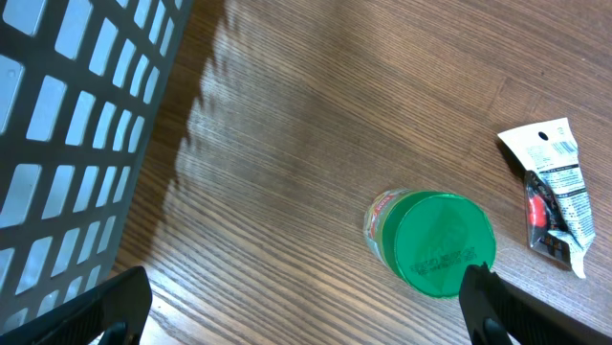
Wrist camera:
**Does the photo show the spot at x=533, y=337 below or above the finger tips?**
below

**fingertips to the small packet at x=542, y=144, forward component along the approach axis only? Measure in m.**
0.180 meters

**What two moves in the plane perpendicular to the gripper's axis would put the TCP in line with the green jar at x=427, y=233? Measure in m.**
0.076 meters to the right, 0.045 meters down

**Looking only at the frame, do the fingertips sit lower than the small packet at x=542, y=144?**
yes

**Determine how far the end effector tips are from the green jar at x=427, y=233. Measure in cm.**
12.3 centimeters

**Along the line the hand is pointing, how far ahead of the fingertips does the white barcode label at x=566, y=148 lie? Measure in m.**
0.182 meters

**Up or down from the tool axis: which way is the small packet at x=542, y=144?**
down

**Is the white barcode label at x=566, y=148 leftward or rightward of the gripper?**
right

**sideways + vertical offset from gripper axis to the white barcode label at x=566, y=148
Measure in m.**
0.228 meters to the right, 0.026 meters down

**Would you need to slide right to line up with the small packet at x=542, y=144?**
yes

